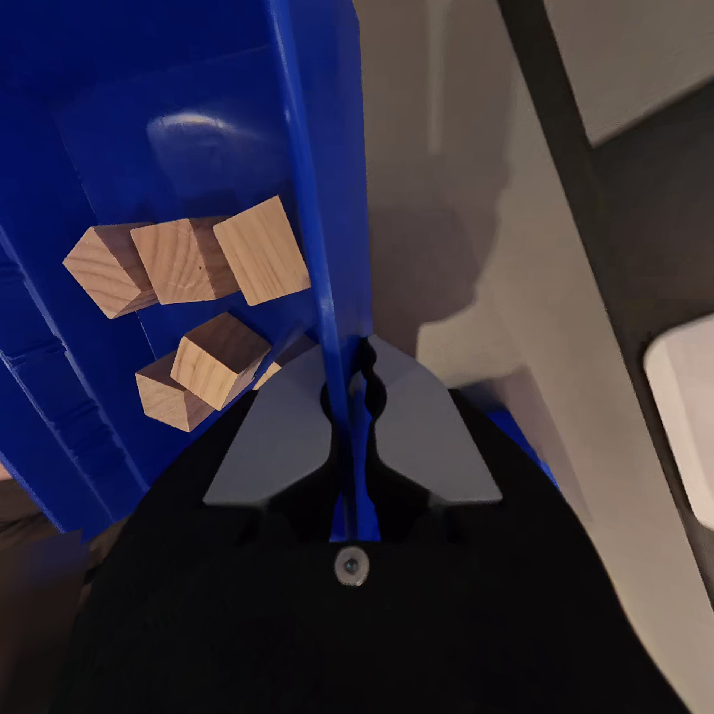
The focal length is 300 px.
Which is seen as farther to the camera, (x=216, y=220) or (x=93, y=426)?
(x=93, y=426)

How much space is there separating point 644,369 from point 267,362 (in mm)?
329

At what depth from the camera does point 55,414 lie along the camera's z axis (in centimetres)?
18.5

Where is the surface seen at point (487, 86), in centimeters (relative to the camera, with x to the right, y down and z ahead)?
(10.0, -20.6, 22.8)

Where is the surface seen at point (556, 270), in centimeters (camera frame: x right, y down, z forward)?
(17.4, -7.5, 26.1)

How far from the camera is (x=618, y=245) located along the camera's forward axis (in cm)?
24.4

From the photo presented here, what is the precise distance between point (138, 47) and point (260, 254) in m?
0.102

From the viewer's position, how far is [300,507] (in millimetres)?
69

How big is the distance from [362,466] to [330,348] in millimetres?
65

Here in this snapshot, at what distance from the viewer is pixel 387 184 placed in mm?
268

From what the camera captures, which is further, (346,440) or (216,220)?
(216,220)

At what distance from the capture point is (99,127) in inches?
6.44

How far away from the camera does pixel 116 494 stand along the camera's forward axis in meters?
0.216

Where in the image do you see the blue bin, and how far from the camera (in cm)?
(216, 116), 14.8 cm

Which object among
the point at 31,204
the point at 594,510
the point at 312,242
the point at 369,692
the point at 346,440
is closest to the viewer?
the point at 369,692

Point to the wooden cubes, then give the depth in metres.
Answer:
(185,263), 0.146 metres

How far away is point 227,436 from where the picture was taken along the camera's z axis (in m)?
0.080

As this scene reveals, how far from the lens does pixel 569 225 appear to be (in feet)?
0.811

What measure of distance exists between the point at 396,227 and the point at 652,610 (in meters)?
0.538
